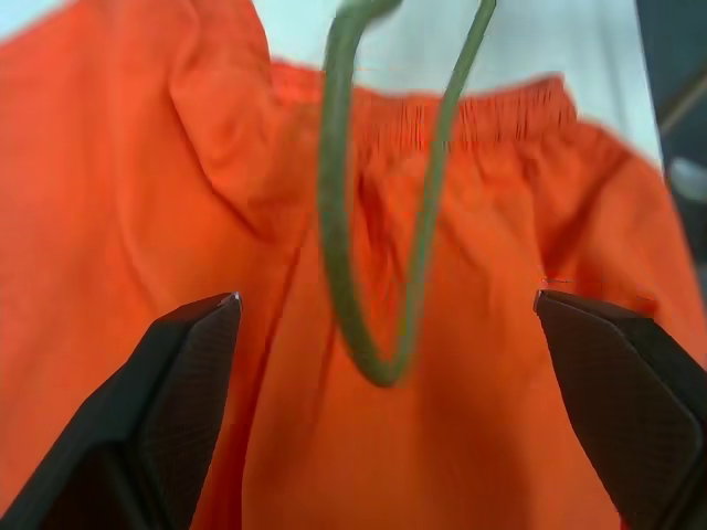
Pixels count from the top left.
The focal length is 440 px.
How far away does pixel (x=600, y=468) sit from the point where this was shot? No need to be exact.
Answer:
8cm
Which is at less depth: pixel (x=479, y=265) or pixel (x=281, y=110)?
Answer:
pixel (x=479, y=265)
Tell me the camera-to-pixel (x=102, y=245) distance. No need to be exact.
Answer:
17cm
